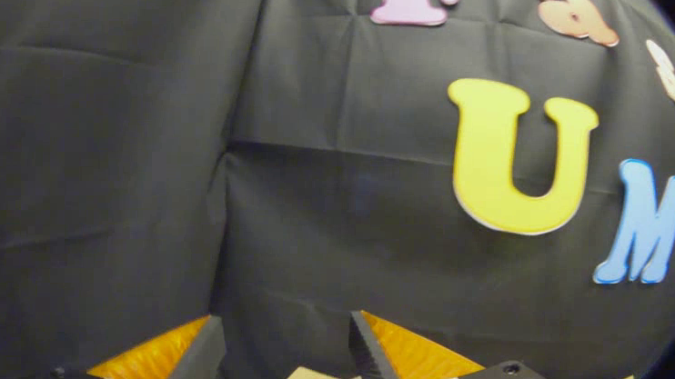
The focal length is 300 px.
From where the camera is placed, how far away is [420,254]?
1.887ft

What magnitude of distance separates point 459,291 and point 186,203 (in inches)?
25.36

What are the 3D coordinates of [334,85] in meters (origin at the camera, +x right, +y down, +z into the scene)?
(0.000, -0.268, 0.626)

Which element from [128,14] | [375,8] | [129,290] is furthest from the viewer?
[375,8]

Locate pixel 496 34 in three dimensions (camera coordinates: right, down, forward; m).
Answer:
(0.385, -0.393, 0.504)

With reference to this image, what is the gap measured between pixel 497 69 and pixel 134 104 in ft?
2.479

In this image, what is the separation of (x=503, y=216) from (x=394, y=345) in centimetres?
51.7

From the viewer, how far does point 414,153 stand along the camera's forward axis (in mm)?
579

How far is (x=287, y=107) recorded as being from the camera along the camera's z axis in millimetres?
660

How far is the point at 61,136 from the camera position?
318 millimetres

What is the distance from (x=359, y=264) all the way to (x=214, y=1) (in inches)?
31.95

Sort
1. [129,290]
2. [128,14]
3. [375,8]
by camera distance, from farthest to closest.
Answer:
[375,8]
[129,290]
[128,14]

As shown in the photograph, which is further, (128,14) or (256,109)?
(256,109)

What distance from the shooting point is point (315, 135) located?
2.107 feet

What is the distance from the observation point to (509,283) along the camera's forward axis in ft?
1.676

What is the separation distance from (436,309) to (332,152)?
0.456m

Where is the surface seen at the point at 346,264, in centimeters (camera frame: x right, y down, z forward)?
(2.3, 18.8, 62.2)

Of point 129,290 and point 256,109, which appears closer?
point 129,290

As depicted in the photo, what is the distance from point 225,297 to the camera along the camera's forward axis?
2.377 ft

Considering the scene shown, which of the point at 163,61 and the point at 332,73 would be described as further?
the point at 332,73

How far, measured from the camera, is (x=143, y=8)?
1.272 ft

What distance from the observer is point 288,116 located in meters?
0.659

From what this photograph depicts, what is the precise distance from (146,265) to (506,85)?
2.907 feet
